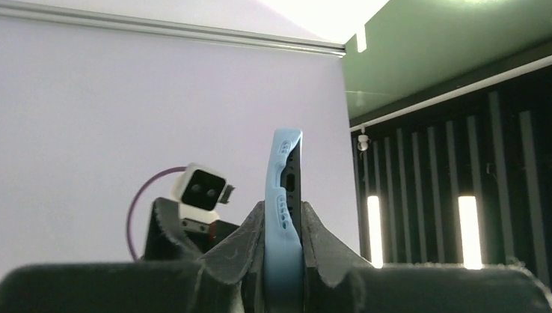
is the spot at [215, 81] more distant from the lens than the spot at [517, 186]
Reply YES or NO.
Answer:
NO
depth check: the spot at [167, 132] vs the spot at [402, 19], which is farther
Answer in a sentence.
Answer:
The farther one is the spot at [402, 19].
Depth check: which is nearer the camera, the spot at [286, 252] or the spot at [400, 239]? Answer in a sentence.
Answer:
I'd say the spot at [286, 252].
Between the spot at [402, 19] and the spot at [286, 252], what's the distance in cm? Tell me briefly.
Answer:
Close to 141.9 cm.
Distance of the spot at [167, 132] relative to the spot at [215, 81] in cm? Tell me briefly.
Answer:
About 19.1 cm apart.
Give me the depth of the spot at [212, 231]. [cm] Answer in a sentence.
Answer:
It's about 32.9 cm away.
